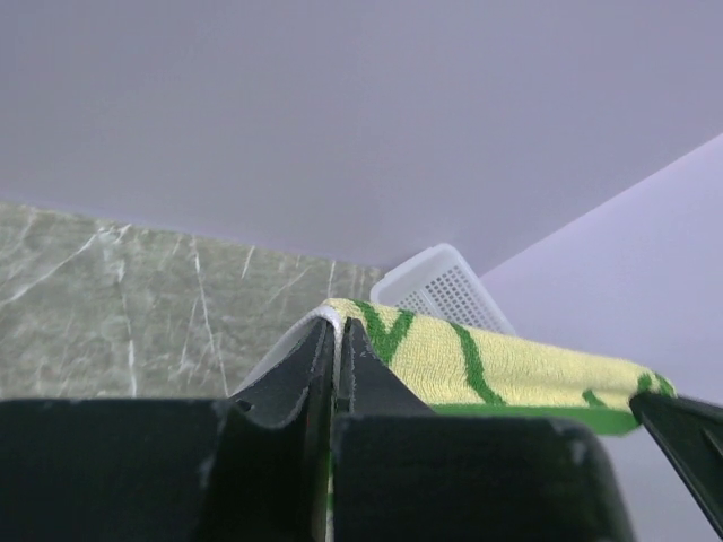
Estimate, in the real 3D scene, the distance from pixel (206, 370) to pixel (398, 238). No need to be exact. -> Roughly 0.38 m.
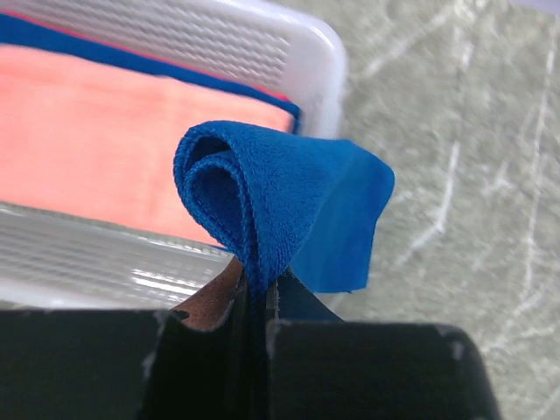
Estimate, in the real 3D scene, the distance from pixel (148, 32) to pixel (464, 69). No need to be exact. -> Roughly 0.33 m.
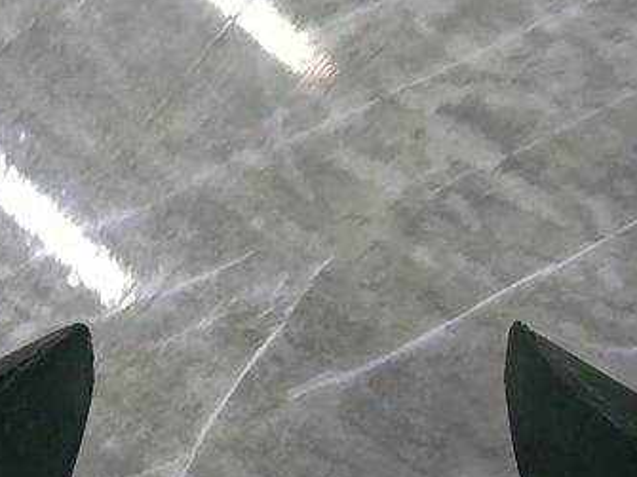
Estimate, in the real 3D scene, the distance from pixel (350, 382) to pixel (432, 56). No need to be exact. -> Roughly 0.11 m.
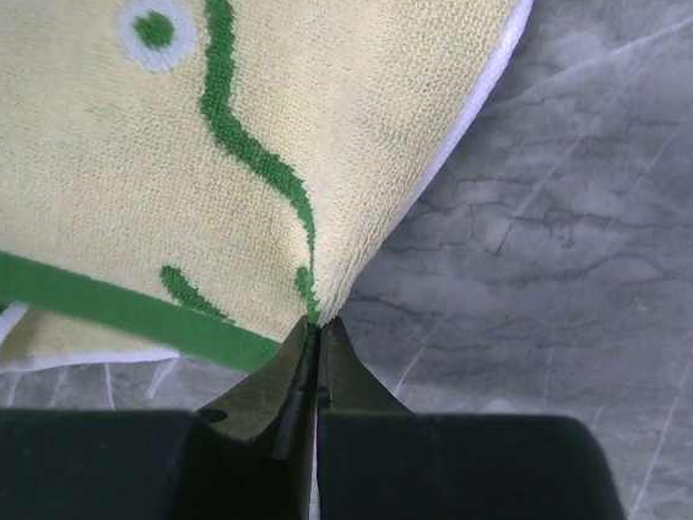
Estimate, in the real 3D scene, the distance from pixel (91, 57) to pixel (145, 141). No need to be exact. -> Roughly 0.03 m.
